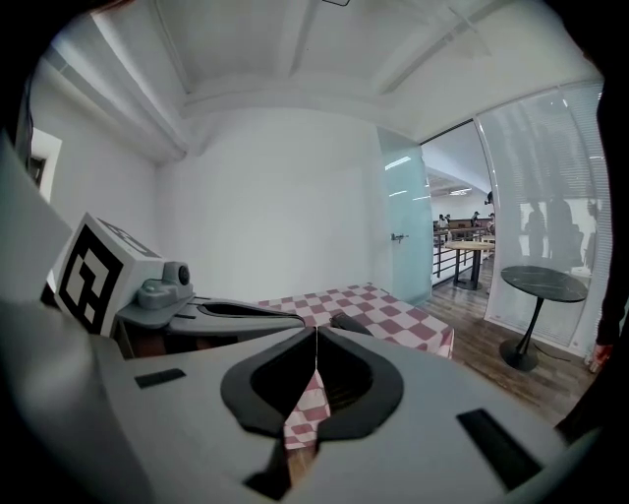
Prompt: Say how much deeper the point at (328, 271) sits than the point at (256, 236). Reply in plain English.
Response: Compared with the point at (256, 236), the point at (328, 271) is farther from the lens by 0.7 feet.

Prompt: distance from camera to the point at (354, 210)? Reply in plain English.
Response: From where the picture was taken, the point at (354, 210) is about 5.0 feet away.

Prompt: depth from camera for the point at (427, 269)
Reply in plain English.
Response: The depth of the point at (427, 269) is 6.0 feet.

